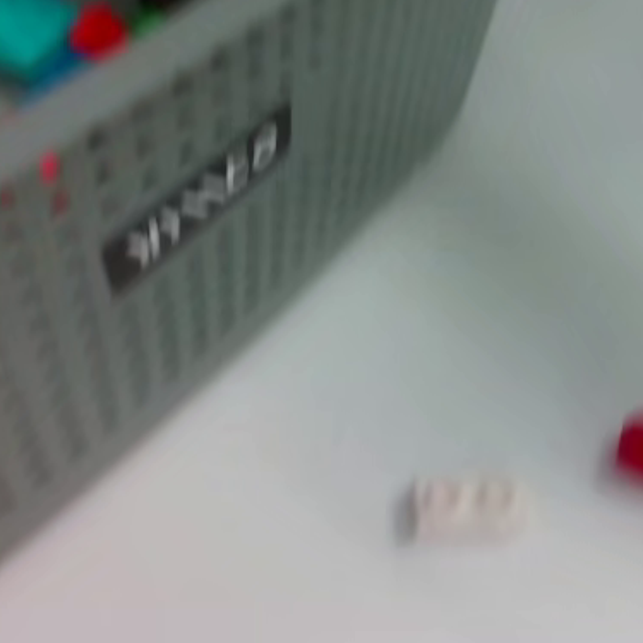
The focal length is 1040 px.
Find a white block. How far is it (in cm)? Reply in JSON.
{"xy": [467, 504], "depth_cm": 29.4}
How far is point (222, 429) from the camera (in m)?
0.30
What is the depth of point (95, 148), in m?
0.19
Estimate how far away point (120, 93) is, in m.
0.17
